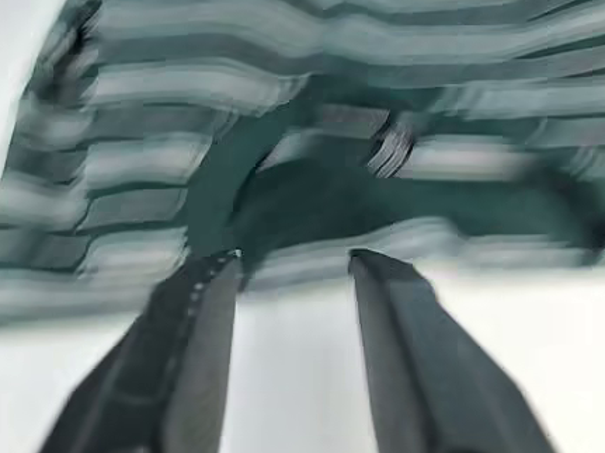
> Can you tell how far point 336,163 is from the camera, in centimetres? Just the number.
18.1
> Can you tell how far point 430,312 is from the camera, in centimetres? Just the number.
6.8
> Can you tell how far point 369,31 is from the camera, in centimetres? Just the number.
22.3
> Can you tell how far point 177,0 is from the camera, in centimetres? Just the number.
21.7
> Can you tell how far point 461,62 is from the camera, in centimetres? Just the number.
21.6
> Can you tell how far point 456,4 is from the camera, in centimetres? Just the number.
23.6
